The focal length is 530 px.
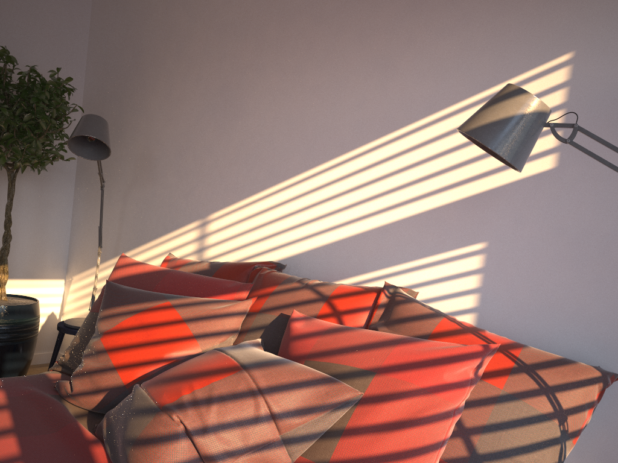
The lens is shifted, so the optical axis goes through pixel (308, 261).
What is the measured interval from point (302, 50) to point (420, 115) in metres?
0.75

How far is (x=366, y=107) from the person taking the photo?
224 centimetres

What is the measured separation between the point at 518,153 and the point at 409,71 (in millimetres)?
979

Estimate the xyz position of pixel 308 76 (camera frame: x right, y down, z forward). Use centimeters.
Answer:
(0, -85, 246)

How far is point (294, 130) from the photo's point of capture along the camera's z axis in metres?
2.50

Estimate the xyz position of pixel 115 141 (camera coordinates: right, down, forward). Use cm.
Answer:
(-127, -78, 352)

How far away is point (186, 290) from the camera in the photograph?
86.1 inches

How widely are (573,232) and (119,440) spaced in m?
1.49

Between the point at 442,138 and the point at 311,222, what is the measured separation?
699mm

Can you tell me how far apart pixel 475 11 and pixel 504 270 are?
0.95 m

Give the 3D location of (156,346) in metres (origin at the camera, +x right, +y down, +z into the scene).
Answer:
(-0.53, 0.30, 1.84)

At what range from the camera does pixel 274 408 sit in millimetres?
1333

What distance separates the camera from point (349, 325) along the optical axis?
1.88m

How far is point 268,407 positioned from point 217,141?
1863mm

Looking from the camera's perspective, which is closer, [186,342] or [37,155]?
[186,342]

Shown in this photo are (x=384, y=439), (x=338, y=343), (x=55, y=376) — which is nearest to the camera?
(x=384, y=439)

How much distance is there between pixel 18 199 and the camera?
3.59m

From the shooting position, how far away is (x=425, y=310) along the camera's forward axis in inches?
69.8

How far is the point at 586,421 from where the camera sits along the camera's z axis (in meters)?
1.52

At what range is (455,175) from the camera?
6.48 feet

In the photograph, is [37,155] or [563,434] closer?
[563,434]

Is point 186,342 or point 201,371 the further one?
point 186,342

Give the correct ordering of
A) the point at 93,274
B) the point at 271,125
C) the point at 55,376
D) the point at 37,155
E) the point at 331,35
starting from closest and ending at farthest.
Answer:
1. the point at 55,376
2. the point at 331,35
3. the point at 271,125
4. the point at 37,155
5. the point at 93,274
